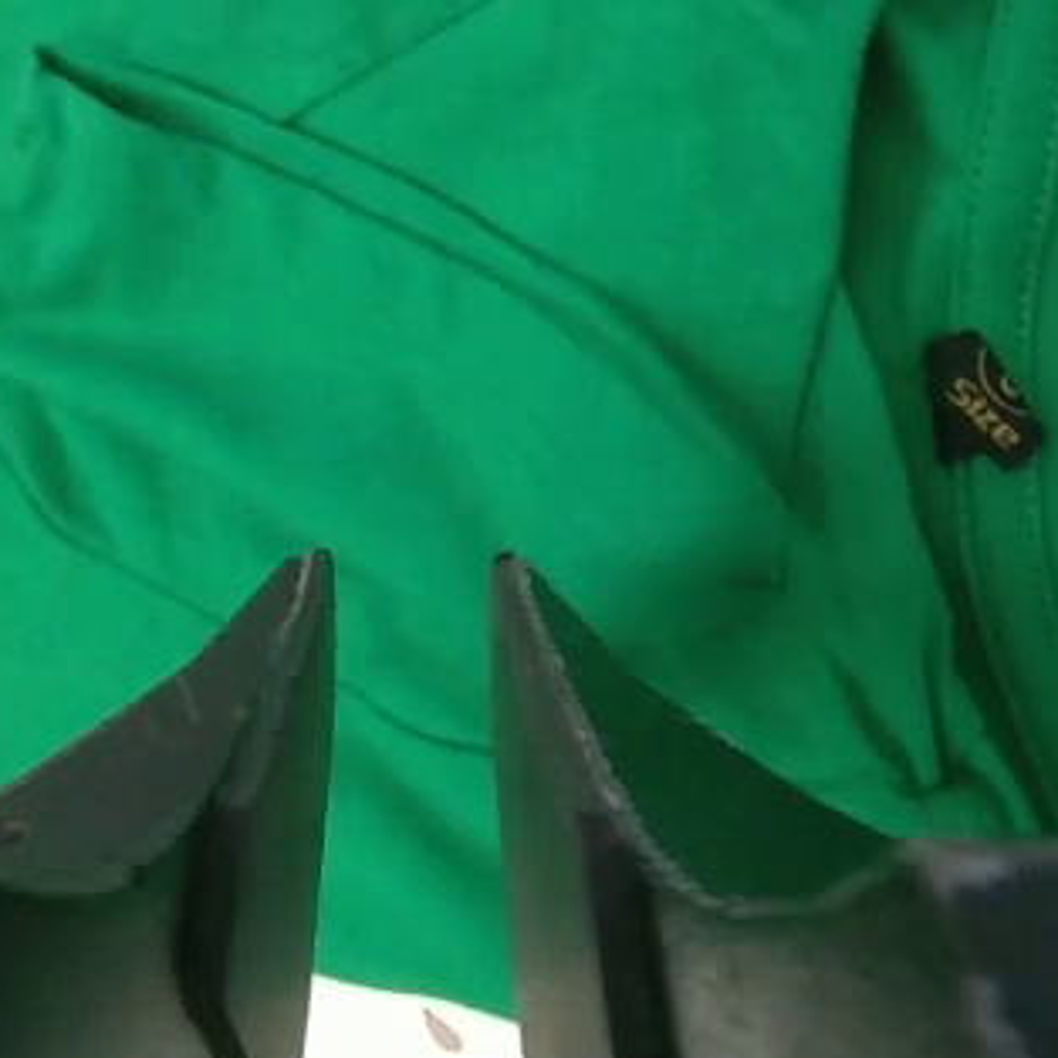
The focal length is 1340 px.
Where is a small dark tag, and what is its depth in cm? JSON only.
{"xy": [981, 414], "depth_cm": 17.7}
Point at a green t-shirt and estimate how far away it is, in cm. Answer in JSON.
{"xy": [495, 150], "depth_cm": 20.4}
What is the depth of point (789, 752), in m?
0.187
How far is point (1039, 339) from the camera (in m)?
0.173
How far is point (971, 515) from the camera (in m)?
0.179
